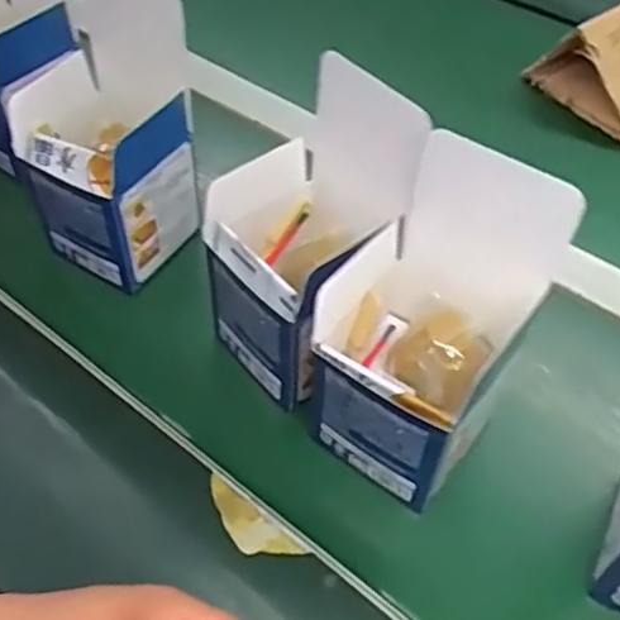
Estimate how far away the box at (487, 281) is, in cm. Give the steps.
Opposite edges: (506, 155), (357, 471)
Real size ~ 18.1 cm
Size in the image = sqrt((506 - 357)**2 + (471 - 155)**2) = 349 px
Focal length ~ 770 px
Depth = focal length * real size / size in the image = 770 * 18.1 / 349 = 39.9 cm
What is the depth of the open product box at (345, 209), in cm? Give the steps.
Opposite edges: (377, 77), (231, 353)
Real size ~ 17.8 cm
Size in the image = sqrt((377 - 231)**2 + (353 - 77)**2) = 312 px
Depth = focal length * real size / size in the image = 770 * 17.8 / 312 = 43.9 cm
